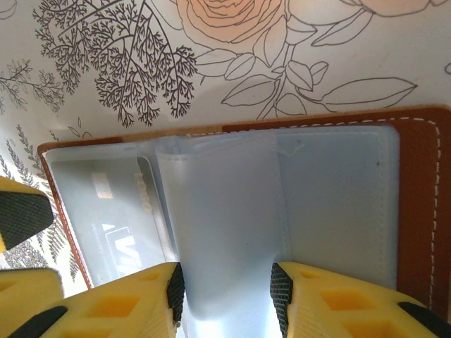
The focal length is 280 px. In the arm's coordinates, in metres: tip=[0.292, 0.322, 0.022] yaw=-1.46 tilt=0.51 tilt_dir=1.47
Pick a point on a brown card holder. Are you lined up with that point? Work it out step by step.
Brown card holder: pixel (423, 127)
Spot straight below the gripper: (231, 273)
Gap right in the image ~ 0.046 m
Gap up in the image ~ 0.052 m
Image right, in the arm's axes = (cos(yaw), sin(yaw)) = (cos(-1.46), sin(-1.46)) = (0.111, -0.994)
Image up, in the arm's axes = (-sin(yaw), cos(yaw)) = (0.994, 0.111)
Move = gap right * image right + gap up * image up = 0.046 * (0.111, -0.994) + 0.052 * (0.994, 0.111) = (0.057, -0.040) m
Target = tip + move = (0.292, 0.322) + (0.057, -0.040) = (0.349, 0.282) m
Distance to move = sqrt(0.057**2 + (-0.040)**2) = 0.070 m
Lined up (within 0.02 m)? 0.070 >= 0.02, so no
